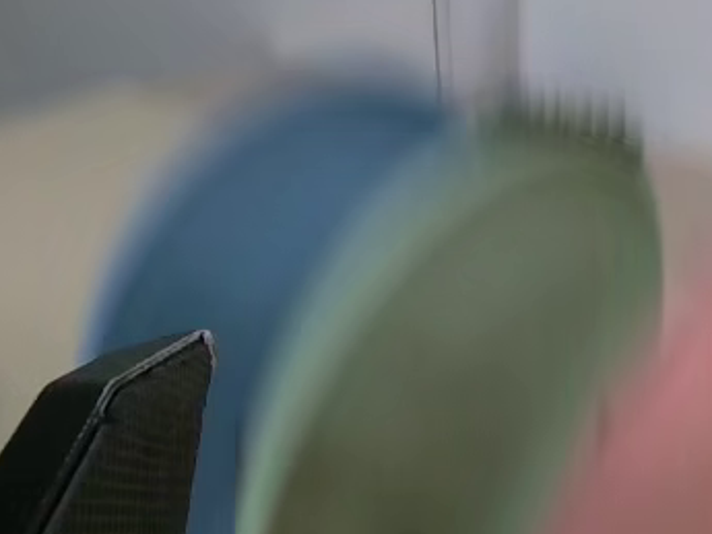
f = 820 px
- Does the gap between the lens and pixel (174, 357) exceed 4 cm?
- Yes
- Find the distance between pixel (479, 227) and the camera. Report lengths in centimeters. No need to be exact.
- 20 cm
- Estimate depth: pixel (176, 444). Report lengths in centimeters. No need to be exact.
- 9 cm
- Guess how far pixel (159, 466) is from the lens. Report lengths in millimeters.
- 84 mm
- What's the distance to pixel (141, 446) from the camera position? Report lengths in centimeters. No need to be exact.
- 8 cm
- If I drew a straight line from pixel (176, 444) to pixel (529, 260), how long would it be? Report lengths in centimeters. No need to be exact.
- 15 cm
